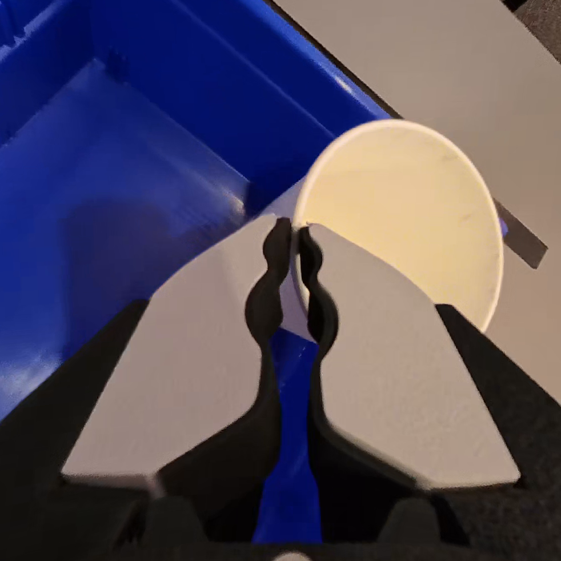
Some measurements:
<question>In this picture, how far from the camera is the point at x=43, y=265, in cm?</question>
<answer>About 22.1 centimeters.</answer>
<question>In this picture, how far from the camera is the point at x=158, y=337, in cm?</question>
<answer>About 8.6 centimeters.</answer>
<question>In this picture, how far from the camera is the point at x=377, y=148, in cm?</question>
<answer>About 16.0 centimeters.</answer>
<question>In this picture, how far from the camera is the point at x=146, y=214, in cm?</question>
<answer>About 24.0 centimeters.</answer>
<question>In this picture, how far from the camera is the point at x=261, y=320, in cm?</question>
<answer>About 9.8 centimeters.</answer>
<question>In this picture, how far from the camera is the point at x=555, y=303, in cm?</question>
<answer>About 34.2 centimeters.</answer>
